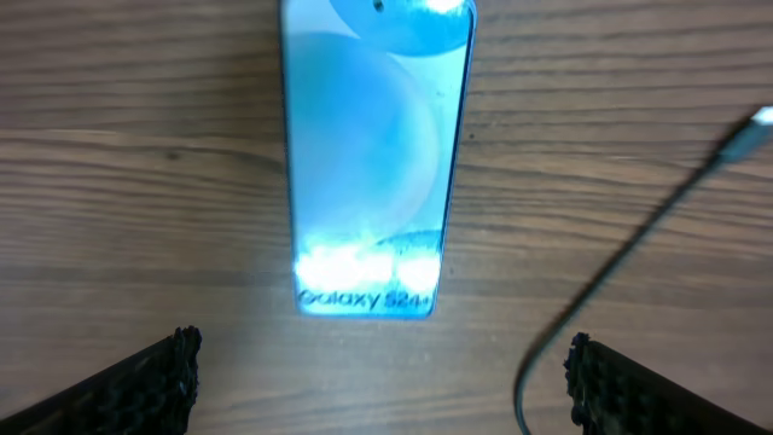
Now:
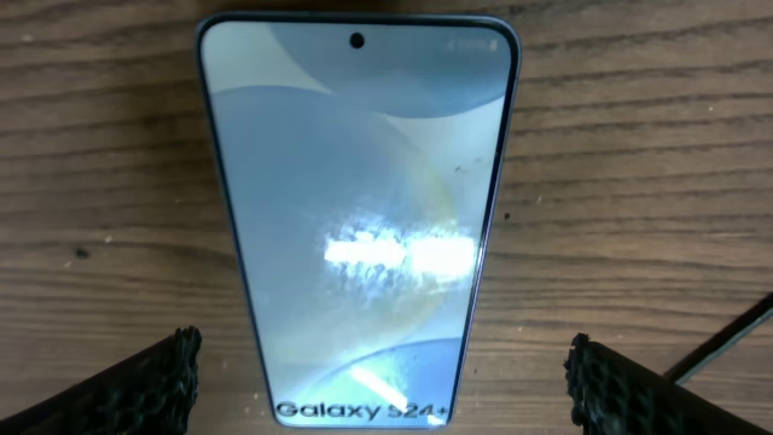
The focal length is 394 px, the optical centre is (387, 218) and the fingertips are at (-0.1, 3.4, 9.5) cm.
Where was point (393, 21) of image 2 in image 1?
out of view
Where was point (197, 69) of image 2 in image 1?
[276, 24]
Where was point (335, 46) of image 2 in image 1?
[368, 9]
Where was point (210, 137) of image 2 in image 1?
[278, 72]
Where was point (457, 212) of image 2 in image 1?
[437, 127]
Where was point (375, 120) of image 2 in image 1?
[386, 58]
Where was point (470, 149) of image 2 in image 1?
[446, 80]
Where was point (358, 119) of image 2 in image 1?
[376, 58]
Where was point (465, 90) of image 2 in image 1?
[444, 38]
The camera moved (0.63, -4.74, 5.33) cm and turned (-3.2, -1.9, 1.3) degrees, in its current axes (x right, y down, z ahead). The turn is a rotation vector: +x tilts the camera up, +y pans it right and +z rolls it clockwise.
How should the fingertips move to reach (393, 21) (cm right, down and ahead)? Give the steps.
Same point in image 1: out of view, so can't triangulate
Estimated depth ≈ 8.4 cm
Right of the camera = (x - centre x) · depth / focal length = (393 - 387) · 8.4 / 394 = 0.1 cm
Down from the camera = (y - centre y) · depth / focal length = (21 - 218) · 8.4 / 394 = -4.2 cm
Offset = (right, down, depth) - fingertips = (0.1, -4.2, 8.4) - (-0.1, 3.4, 9.5) = (0.2, -7.6, -1.1) cm
Would closing now pinch that exact spot? no
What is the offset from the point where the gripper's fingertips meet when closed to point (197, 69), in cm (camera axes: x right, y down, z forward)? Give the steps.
Same point in image 1: (276, 24)
Lens distortion: small
With the camera's turn undone = (276, 24) rotated by (3.2, 1.9, -1.3) degrees = (282, 0)
Disparity in x = 282 - 197 = 85 px
Pixels from centre = 282 - 387 = -105 px
Depth = (focal length · move right - pixels from centre · move ahead) / disparity = (394 · 0.63 - (-105) · 5.33) / 85 = (248.22 - (-559.65)) / 85 = 807.87 / 85 = 9.5 cm
Right of the camera = (x - centre x) · depth / focal length = (197 - 387) · 9.5 / 394 = -4.6 cm
Down from the camera = (y - centre y) · depth / focal length = (69 - 218) · 9.5 / 394 = -3.6 cm
Offset = (right, down, depth) - fingertips = (-4.6, -3.6, 9.5) - (-0.1, 3.4, 9.5) = (-4.5, -7.0, 0.0) cm
Would closing now pinch that exact spot? no
